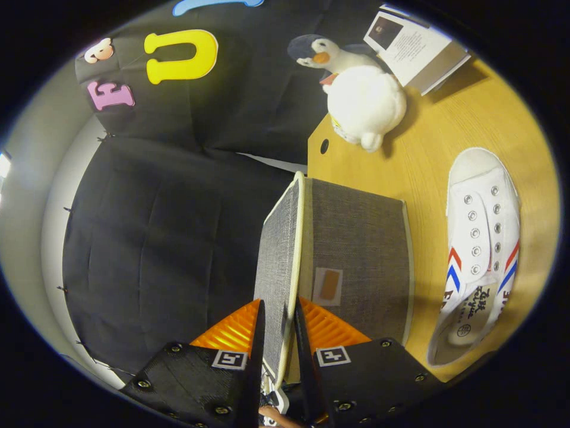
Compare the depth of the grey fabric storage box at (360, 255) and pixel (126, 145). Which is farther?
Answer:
pixel (126, 145)
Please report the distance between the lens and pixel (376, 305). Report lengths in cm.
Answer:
about 17.0 centimeters
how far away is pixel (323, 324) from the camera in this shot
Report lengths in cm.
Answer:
about 9.8 centimeters
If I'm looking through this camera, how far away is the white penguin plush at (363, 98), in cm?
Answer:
about 23.2 centimeters
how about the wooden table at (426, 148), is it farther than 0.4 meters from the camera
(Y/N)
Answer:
N
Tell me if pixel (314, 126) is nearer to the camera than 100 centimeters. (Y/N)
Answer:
Y
